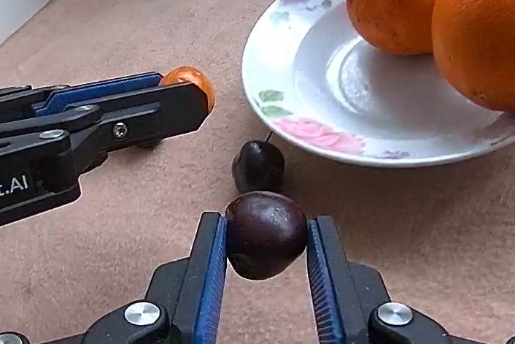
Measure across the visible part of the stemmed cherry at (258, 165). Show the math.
Actual span ≈ 2.5 cm
Endpoints: (231, 168), (285, 163)
Apparent span = √((285 − 231)² + (168 − 163)²) = 54 px
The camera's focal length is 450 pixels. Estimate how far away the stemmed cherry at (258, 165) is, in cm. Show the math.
Depth = focal length × actual span / apparent span = 450 × 2.5 / 54 = 20.8 cm
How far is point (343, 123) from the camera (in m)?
0.21
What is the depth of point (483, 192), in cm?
17.2
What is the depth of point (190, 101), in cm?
15.9
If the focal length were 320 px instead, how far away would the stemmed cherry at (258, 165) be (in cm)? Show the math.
Depth = focal length × actual span / apparent span = 320 × 2.5 / 54 = 14.8 cm
